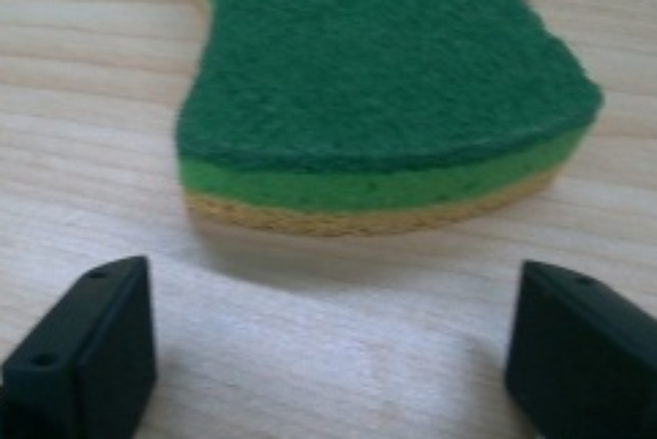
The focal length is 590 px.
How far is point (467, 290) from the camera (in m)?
0.116
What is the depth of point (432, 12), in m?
0.112
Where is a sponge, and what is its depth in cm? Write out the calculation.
Position in the image: (393, 104)
Edge pixels: (189, 94), (601, 94)
Span in pixels = 601 - 189 = 412 px
Physical span ~ 7.3 cm
Depth = focal length * physical span / span in pixels = 590 * 7.3 / 412 = 10.5 cm
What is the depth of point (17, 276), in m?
0.116
